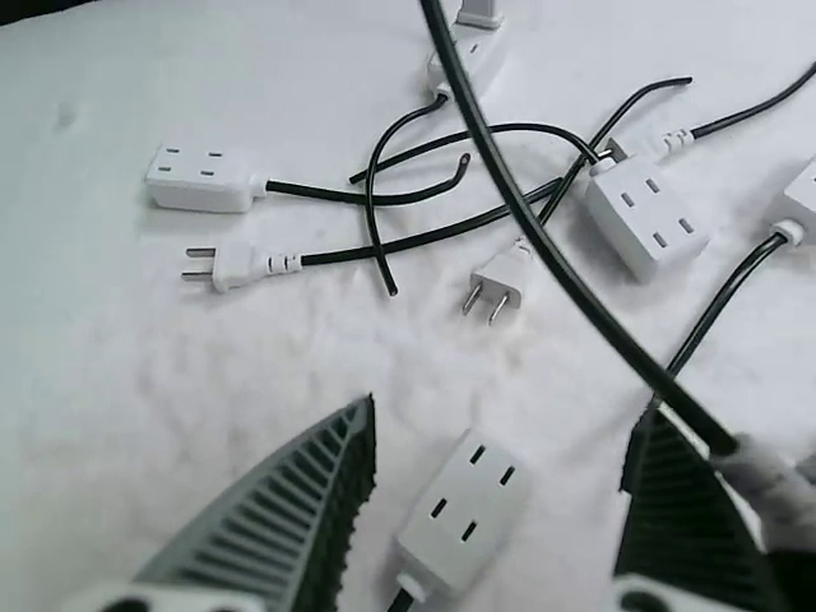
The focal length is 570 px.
* **the white two-socket outlet at pixel (463, 517) length estimate:** 49mm
* **object width the white two-socket outlet at pixel (463, 517):** 28mm
* **spatial distance the white two-socket outlet at pixel (463, 517) to the two-prong plug at pixel (500, 281):** 96mm
